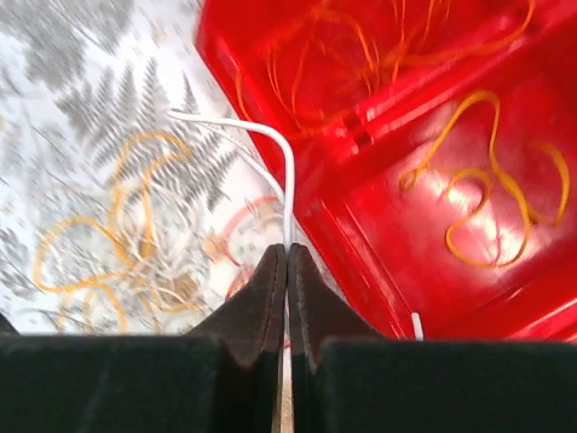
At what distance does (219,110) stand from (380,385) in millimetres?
311

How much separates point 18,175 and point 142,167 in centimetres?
10.9

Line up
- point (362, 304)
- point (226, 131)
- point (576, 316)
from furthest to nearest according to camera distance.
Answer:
point (226, 131) → point (362, 304) → point (576, 316)

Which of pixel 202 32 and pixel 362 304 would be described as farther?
pixel 202 32

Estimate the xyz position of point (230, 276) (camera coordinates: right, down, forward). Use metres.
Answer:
(-0.039, 0.040, 0.319)

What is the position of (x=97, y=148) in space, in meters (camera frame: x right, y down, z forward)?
(-0.142, -0.051, 0.351)

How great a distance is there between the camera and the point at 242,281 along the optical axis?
0.32 metres

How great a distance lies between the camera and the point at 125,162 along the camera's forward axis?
34.4cm

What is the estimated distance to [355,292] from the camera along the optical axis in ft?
0.85

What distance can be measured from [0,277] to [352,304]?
27.9cm

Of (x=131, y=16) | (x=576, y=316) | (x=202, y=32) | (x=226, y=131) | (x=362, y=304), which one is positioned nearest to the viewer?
(x=576, y=316)

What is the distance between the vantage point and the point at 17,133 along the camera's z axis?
0.37 metres

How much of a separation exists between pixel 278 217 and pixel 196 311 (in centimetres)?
8.6

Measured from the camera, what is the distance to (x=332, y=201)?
0.28 metres

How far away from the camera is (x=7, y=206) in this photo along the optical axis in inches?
14.57

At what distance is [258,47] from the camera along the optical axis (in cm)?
31.4

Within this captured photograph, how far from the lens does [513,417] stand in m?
0.03

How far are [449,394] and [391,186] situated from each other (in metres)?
0.26

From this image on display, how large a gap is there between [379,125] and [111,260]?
0.22m

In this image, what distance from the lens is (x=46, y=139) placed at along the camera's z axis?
1.192 ft

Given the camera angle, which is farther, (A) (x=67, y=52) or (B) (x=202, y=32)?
(A) (x=67, y=52)

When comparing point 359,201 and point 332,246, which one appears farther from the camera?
point 359,201

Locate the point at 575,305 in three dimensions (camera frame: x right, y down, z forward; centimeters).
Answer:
(11.9, 3.7, 19.6)
